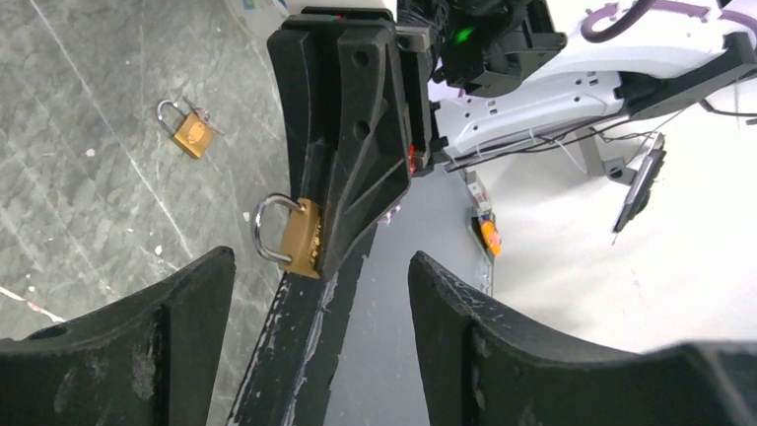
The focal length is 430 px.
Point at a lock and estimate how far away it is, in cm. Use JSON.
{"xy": [195, 131], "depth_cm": 40.9}
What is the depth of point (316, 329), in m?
0.487
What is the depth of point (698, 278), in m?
1.406
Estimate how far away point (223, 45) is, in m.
0.482
